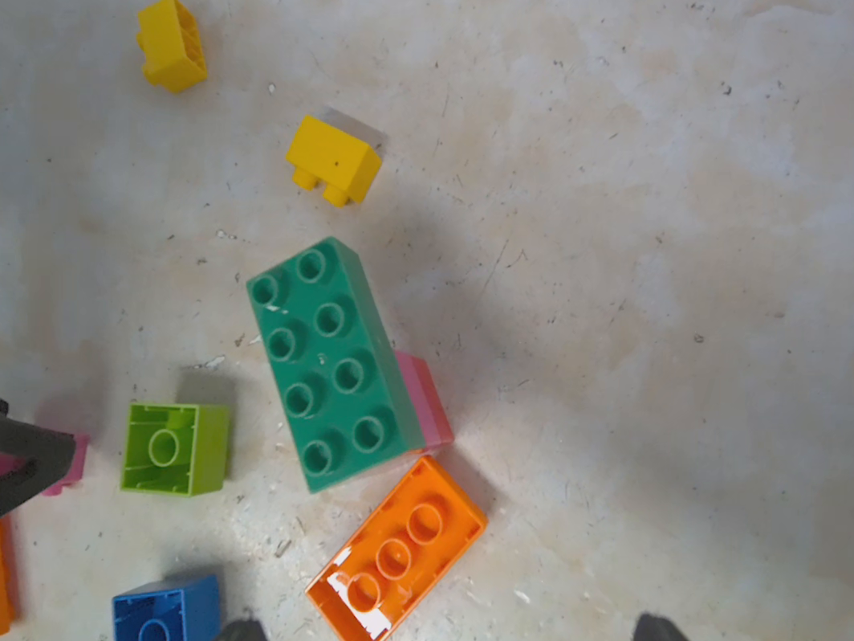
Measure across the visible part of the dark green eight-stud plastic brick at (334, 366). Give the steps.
Real span ≈ 6.0 cm
Edges: (296, 254), (368, 468)
Span in the image = √((368 - 296)² + (468 - 254)²) = 226 px
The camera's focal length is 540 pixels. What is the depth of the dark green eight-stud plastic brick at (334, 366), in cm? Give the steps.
Depth = focal length · real span / span in the image = 540 · 6.0 / 226 = 14.3 cm
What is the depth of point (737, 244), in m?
0.186
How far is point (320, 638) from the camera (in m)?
0.202
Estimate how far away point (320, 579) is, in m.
0.193
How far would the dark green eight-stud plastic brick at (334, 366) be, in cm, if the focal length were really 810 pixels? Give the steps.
Depth = focal length · real span / span in the image = 810 · 6.0 / 226 = 21.5 cm
